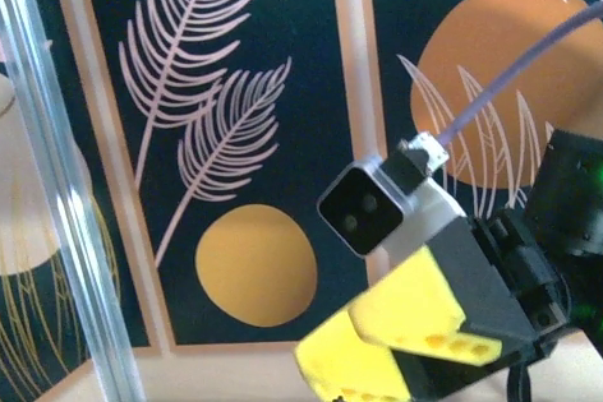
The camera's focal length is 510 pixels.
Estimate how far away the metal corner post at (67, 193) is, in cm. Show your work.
Real size ≈ 5.2 cm
Endpoints: (48, 199), (86, 188)
Size in the image = √((86 - 48)² + (199 - 188)²) = 40 px
Depth = focal length · real size / size in the image = 510 · 5.2 / 40 = 66.3 cm
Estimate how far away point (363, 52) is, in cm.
59.4
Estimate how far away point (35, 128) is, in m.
0.67
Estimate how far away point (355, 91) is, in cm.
61.0
